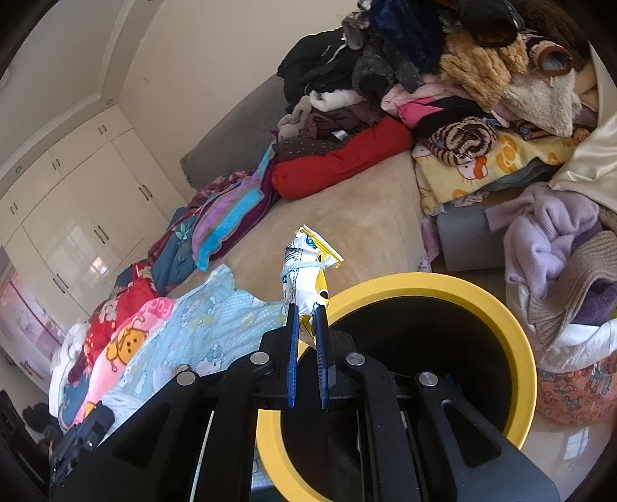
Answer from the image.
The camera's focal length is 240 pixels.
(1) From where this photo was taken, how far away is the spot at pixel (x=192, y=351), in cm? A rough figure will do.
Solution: 43cm
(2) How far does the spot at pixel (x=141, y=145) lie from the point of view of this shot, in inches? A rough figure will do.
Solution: 93in
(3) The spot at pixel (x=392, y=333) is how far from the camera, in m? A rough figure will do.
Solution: 0.28m
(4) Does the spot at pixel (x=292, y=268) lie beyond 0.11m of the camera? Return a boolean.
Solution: true
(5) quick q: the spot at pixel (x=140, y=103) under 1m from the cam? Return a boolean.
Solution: false
